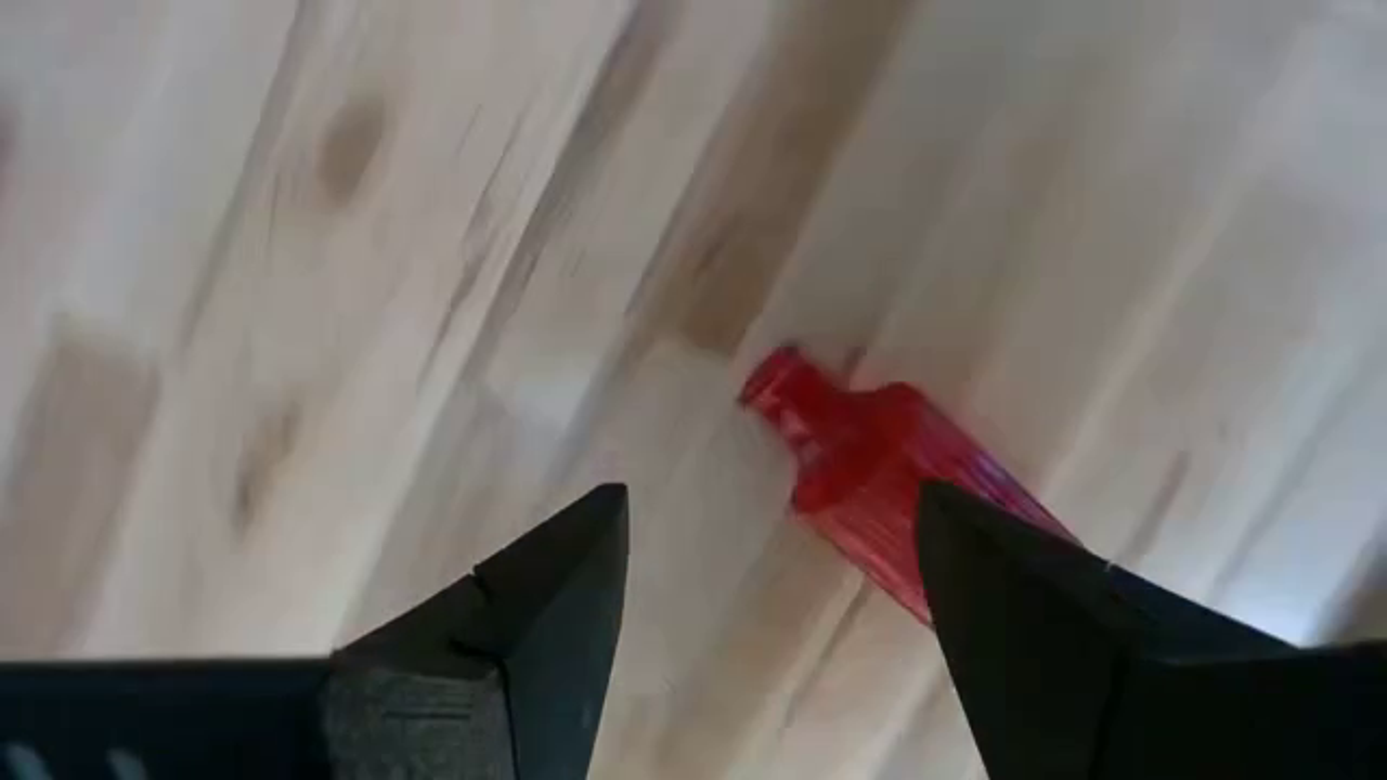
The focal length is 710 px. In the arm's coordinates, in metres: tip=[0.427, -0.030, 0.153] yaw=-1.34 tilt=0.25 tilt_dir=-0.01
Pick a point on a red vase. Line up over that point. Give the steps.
Red vase: pixel (889, 488)
Where the gripper would land: (711, 389)
Offset right in the picture: about 0.060 m
Offset up in the picture: about -0.033 m
Picture right, in the arm's axes = (cos(yaw), sin(yaw)) = (cos(-1.34), sin(-1.34)) = (0.229, -0.973)
Picture up, in the arm's axes = (-sin(yaw), cos(yaw)) = (0.973, 0.229)
Move = offset right * picture right + offset up * picture up = 0.060 * (0.229, -0.973) + (-0.033) * (0.973, 0.229) = (-0.018, -0.066) m
New position = tip + move = (0.427, -0.030) + (-0.018, -0.066) = (0.409, -0.096) m
Distance to move = sqrt((-0.018)^2 + (-0.066)^2) = 0.068 m
Lined up to begin with (within 0.02 m)? 0.068 >= 0.02, so no
